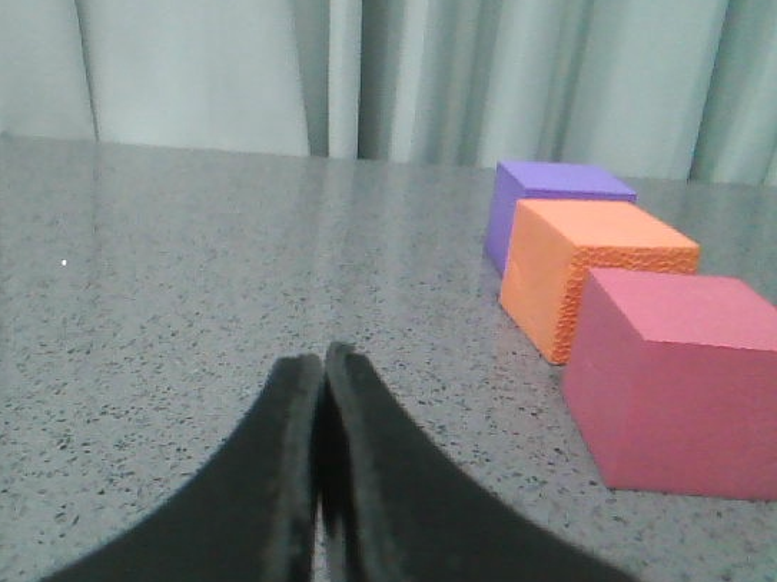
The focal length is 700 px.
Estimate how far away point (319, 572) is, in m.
0.21
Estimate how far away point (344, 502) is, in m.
0.09
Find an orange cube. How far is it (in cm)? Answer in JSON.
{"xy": [565, 238], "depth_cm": 31.0}
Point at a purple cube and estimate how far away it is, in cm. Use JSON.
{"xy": [521, 178], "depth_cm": 40.2}
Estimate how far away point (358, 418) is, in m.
0.10
